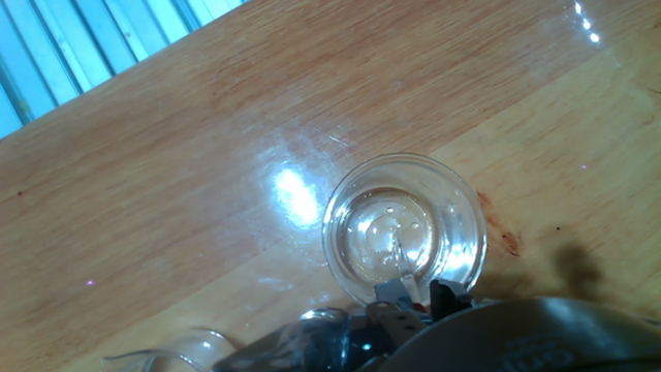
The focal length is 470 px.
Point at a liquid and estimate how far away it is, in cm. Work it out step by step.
Location: (388, 218)
Edge pixels: (339, 246), (436, 221)
Span in pixels = sqrt((436 - 339)^2 + (246 - 221)^2) = 100 px
True span ≈ 7.0 cm
Distance = focal length * true span / span in pixels = 470 * 7.0 / 100 = 32.9 cm
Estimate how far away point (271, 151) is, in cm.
33.4
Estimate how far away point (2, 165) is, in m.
0.334
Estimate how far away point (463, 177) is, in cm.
33.0
